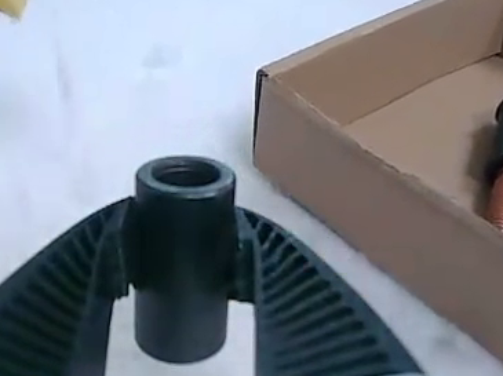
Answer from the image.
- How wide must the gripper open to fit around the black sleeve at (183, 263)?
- 2.2 cm
